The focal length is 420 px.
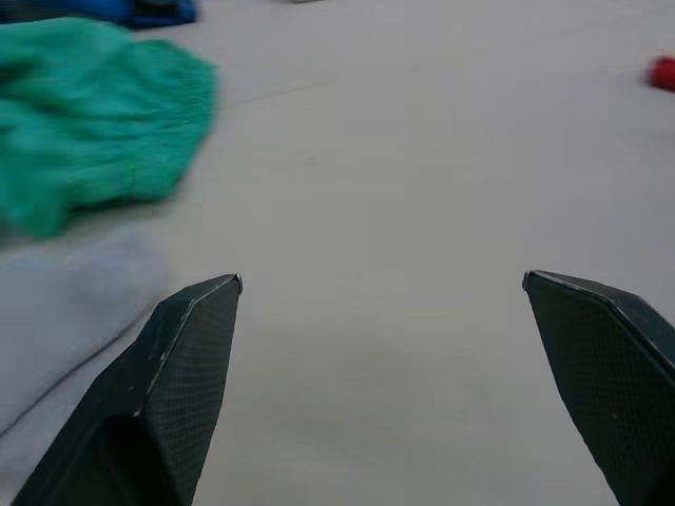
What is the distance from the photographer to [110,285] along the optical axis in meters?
0.169

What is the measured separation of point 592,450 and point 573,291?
2.9cm

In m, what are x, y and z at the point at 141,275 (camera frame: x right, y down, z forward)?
(-0.083, 0.010, 0.175)

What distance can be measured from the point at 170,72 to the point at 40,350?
0.816 ft

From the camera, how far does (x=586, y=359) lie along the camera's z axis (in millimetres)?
76

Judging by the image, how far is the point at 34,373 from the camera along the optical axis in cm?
13.9

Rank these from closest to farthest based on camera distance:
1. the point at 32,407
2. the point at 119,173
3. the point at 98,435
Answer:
the point at 98,435
the point at 32,407
the point at 119,173

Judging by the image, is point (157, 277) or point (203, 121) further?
point (203, 121)

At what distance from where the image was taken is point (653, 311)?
0.069m

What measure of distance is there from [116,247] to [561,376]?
185mm

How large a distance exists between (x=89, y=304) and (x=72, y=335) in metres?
0.015

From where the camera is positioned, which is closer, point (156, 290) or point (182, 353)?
point (182, 353)

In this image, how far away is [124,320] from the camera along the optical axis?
15.8cm

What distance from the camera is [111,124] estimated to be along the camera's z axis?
0.276m

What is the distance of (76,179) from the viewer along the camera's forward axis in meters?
0.224

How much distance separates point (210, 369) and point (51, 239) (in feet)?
0.562

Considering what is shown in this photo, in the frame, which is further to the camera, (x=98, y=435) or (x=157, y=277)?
(x=157, y=277)

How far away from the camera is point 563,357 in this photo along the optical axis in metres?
0.084

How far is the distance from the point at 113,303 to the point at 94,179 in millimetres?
99

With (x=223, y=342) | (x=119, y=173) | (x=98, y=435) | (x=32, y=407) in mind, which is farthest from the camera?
(x=119, y=173)

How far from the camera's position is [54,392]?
139 mm

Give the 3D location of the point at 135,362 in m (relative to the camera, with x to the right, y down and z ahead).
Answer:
(-0.030, 0.017, 0.062)

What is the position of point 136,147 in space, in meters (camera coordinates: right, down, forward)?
(-0.127, -0.066, 0.261)
